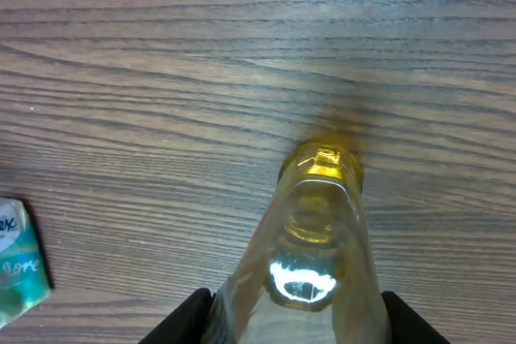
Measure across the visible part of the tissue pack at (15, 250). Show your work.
True size ~ 7.7 cm
Endpoints: (15, 198), (15, 319)
Size in pixels = 319 - 198 = 121 px
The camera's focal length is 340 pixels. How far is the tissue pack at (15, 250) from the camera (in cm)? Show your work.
Distance from the camera = focal length * true size / size in pixels = 340 * 7.7 / 121 = 21.6 cm
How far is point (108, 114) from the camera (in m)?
0.19
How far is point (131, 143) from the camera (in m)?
0.19
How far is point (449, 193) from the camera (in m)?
0.18
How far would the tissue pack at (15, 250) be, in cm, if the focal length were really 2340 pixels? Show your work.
Distance from the camera = focal length * true size / size in pixels = 2340 * 7.7 / 121 = 148.9 cm
